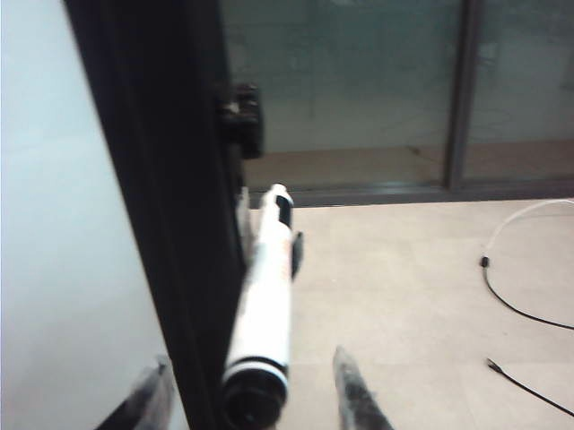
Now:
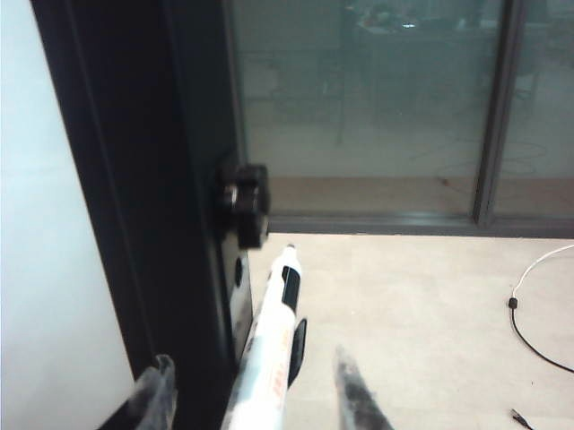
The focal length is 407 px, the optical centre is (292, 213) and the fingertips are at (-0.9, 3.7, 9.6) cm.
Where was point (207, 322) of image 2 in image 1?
[219, 222]
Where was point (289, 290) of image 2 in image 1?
[284, 214]
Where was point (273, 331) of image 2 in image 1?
[274, 240]
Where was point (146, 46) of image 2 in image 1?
out of view
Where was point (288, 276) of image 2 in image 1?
[281, 202]
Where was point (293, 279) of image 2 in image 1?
[287, 207]
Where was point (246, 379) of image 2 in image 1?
[255, 273]
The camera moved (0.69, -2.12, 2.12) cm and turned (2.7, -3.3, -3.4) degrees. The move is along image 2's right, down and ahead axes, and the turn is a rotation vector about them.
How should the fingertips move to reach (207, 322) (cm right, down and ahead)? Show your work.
In image 1: (219, 222)
Lens distortion: small
Without the rotation = (219, 222) rotated by (-2.7, 3.3, 3.4) degrees = (242, 237)
Disparity in y = 237 - 322 = -85 px
Pixels from centre = 237 - 213 = 24 px
Depth = (focal length * move down - pixels from centre * move ahead) / disparity = (407 * (-2.12) - 24 * 2.12) / (-85) = (-862.84 - 50.88) / (-85) = -913.72 / (-85) = 10.7 cm
Right of the camera = (x - centre x) * depth / focal length = (207 - 292) * 10.7 / 407 = -2.2 cm
Down from the camera = (y - centre y) * depth / focal length = (322 - 213) * 10.7 / 407 = 2.9 cm
Offset = (right, down, depth) - fingertips = (-2.2, 2.9, 10.7) - (-0.9, 3.7, 9.6) = (-1.3, -0.8, 1.1) cm
Between the fingers? maybe
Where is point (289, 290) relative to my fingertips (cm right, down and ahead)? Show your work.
In image 1: (284, 214)
Lens distortion: small
Without the rotation = (284, 214) rotated by (-2.7, 3.3, 3.4) degrees = (307, 233)
Disparity in y = 233 - 290 = -57 px
Pixels from centre = 233 - 213 = 20 px
Depth = (focal length * move down - pixels from centre * move ahead) / disparity = (407 * (-2.12) - 20 * 2.12) / (-57) = (-862.84 - 42.4) / (-57) = -905.24 / (-57) = 15.9 cm
Right of the camera = (x - centre x) * depth / focal length = (289 - 292) * 15.9 / 407 = -0.1 cm
Down from the camera = (y - centre y) * depth / focal length = (290 - 213) * 15.9 / 407 = 3.0 cm
Offset = (right, down, depth) - fingertips = (-0.1, 3.0, 15.9) - (-0.9, 3.7, 9.6) = (0.8, -0.7, 6.3) cm
Between the fingers? no
